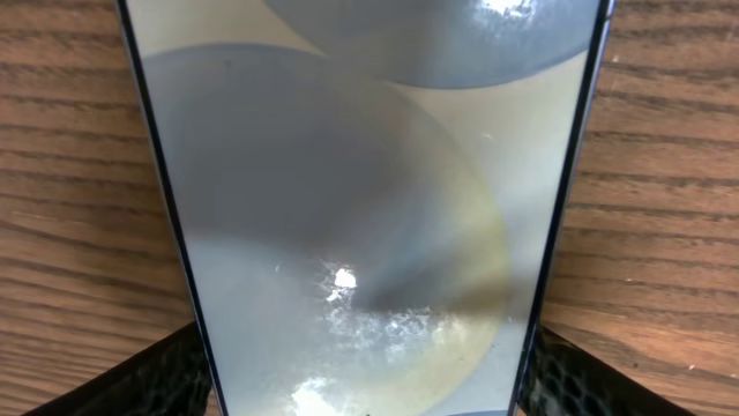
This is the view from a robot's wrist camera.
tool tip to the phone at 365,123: 2 inches
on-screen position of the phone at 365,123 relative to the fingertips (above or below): above
